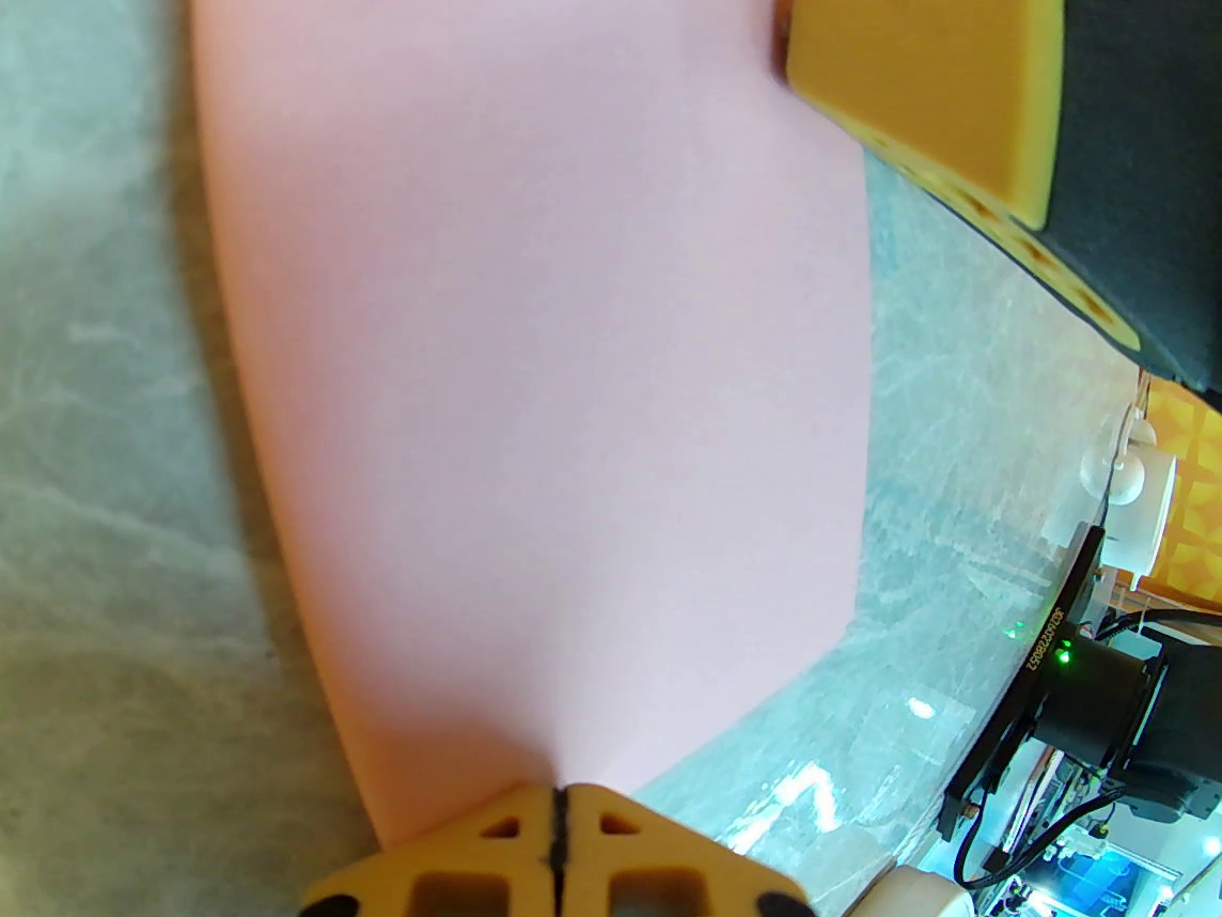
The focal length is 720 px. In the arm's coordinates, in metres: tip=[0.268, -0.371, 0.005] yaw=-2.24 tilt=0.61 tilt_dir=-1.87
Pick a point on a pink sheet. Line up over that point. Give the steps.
Pink sheet: at (541, 243)
Spot straight below the gripper: (498, 778)
Gap right in the image ≈ 0.000 m
Gap up in the image ≈ 0.070 m
Image right, in the arm's axes = (cos(yaw), sin(yaw)) = (cos(-2.24), sin(-2.24)) = (-0.620, -0.784)
Image up, in the arm's axes = (-sin(yaw), cos(yaw)) = (0.784, -0.620)
Move = gap right × image right + gap up × image up = 0.000 × (-0.620, -0.784) + 0.070 × (0.784, -0.620) = (0.055, -0.043) m
Goal = tip + move = (0.268, -0.371) + (0.055, -0.043) = (0.323, -0.414) m
Distance to move = √(0.055² + (-0.043)²) = 0.070 m
Lined up before the move (within 0.02 m)? 0.070 ≥ 0.02, so no
